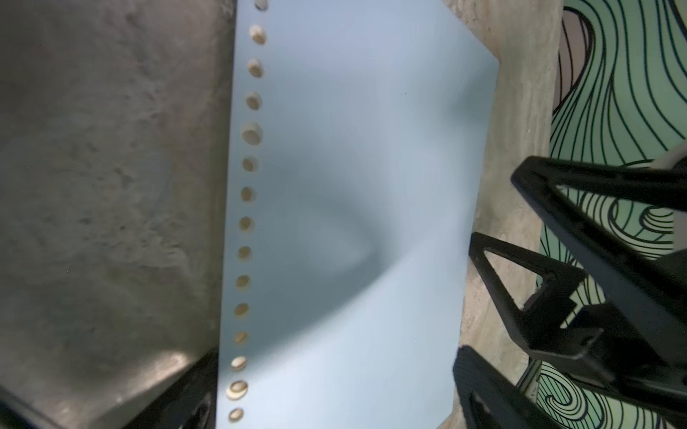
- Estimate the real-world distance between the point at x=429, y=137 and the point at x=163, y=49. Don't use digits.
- twelve centimetres
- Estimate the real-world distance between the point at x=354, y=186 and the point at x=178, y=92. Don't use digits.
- seven centimetres
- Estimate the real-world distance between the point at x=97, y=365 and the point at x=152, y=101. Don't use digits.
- eight centimetres
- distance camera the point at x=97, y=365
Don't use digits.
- seven centimetres
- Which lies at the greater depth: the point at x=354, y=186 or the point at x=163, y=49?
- the point at x=354, y=186
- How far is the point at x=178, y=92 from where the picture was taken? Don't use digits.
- eight centimetres
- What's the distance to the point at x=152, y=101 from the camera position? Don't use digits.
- seven centimetres
